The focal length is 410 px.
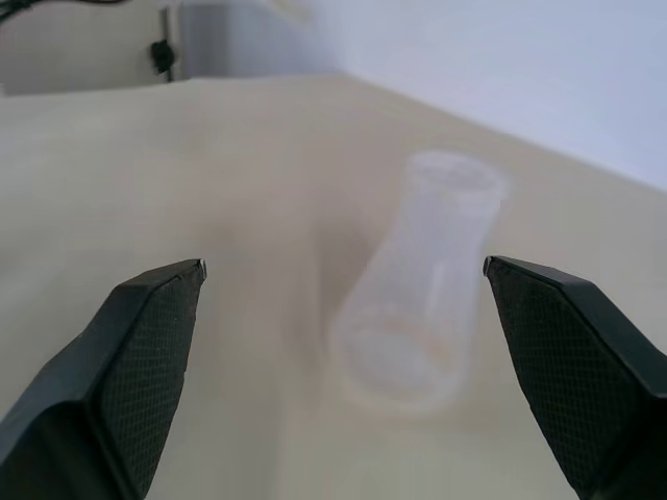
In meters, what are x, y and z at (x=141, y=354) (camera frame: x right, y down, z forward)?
(-0.030, 0.017, 0.066)

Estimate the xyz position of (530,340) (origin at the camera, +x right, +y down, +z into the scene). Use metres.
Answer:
(0.041, 0.018, 0.081)

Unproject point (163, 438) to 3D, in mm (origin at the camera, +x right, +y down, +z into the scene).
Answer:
(-30, 35, 75)

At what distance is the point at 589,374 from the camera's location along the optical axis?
6.5 centimetres

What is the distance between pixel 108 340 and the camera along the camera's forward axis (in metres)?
0.062

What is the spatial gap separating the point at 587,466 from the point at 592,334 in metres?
0.021

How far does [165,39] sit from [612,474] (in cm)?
111.6

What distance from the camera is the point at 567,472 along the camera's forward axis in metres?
0.070

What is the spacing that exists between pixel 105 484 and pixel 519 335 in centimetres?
8.0

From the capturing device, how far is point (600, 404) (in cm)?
6.3

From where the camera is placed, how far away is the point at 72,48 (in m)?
0.851

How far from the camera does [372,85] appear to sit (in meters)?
0.873

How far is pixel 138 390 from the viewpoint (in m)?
0.065

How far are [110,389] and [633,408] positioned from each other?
7.4 centimetres

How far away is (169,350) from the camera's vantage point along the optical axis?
0.078 metres

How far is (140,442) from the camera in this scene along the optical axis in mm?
66
